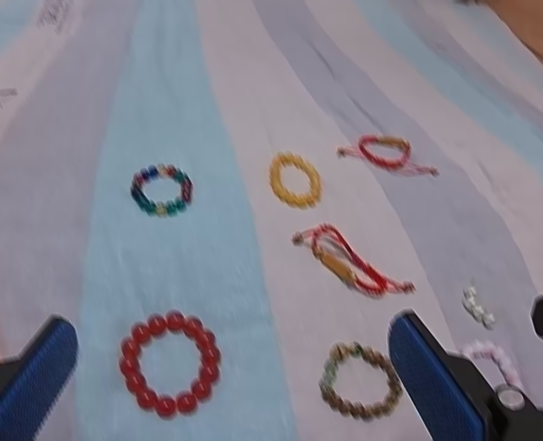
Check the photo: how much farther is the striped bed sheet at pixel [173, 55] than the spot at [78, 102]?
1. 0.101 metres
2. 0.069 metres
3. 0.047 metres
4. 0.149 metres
4. 0.149 metres
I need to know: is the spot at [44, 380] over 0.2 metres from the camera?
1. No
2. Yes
1. No
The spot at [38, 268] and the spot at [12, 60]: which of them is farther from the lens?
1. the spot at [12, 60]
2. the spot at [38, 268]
1. the spot at [12, 60]
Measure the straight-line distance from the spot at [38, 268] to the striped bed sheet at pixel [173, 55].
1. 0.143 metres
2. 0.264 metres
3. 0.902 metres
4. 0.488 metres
4. 0.488 metres
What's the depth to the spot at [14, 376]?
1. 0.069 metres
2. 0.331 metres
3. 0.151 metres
1. 0.069 metres
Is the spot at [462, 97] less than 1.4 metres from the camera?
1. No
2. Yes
2. Yes
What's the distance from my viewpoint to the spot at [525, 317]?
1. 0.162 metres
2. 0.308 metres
2. 0.308 metres
